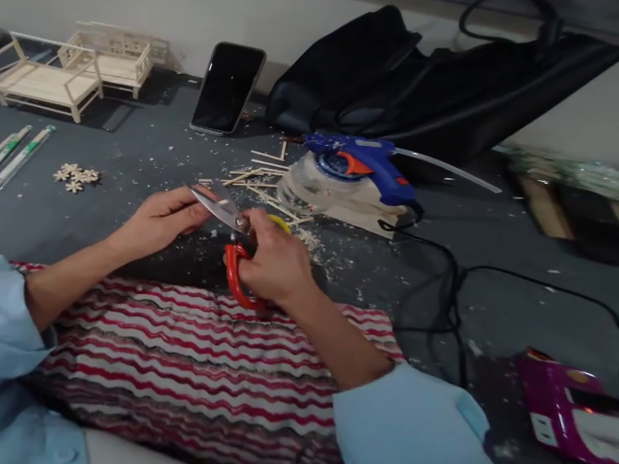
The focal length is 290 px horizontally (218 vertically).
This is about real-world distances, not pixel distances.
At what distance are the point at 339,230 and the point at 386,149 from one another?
15.8cm

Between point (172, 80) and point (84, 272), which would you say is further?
point (172, 80)

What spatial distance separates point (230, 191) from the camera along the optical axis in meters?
0.401

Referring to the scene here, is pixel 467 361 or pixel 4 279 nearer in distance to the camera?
pixel 4 279

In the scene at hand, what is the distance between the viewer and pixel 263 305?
1.103 ft

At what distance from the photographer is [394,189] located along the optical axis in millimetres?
330

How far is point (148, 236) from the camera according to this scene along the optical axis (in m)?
0.238

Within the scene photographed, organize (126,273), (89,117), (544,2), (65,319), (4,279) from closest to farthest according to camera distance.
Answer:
(4,279), (65,319), (126,273), (89,117), (544,2)

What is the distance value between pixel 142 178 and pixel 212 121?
0.561 ft

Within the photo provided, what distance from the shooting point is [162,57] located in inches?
17.11

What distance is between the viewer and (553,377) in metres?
0.462

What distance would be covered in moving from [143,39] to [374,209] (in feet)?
1.706

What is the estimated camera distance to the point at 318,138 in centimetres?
32.5

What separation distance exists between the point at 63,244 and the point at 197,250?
163 millimetres

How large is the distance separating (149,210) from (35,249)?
17.5 centimetres

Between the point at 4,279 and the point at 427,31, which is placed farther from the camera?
the point at 427,31

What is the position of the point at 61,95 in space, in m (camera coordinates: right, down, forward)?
(-0.335, -0.253, 0.290)

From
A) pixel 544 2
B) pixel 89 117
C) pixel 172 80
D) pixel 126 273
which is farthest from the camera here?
pixel 172 80

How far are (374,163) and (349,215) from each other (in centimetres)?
14.5

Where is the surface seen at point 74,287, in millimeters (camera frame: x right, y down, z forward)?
(-205, 74, 224)

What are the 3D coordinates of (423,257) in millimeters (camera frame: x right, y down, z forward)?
(136, 38, 499)

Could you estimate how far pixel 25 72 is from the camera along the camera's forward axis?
11.17 inches

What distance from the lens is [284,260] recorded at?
0.304 m
